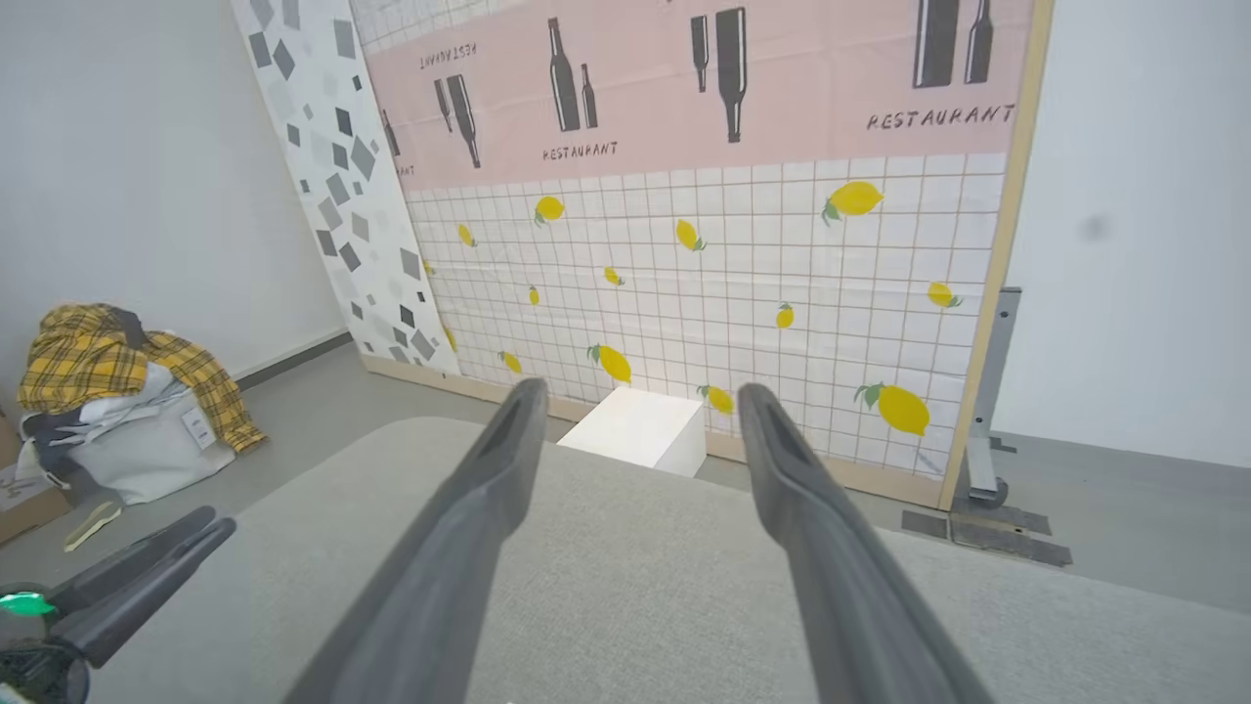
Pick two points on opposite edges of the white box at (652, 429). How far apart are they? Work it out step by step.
Physical span ≈ 25.0 cm
Edge pixels: (588, 415), (705, 441)
Span in pixels = √((705 − 588)² + (441 − 415)²) = 120 px
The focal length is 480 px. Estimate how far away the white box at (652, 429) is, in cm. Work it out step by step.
Distance = focal length × physical span / span in pixels = 480 × 25.0 / 120 = 100.0 cm
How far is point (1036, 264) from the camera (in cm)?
77.8
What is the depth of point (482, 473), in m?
0.07
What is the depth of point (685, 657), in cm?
32.4
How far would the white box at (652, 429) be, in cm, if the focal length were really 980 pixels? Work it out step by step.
Distance = focal length × physical span / span in pixels = 980 × 25.0 / 120 = 204.2 cm
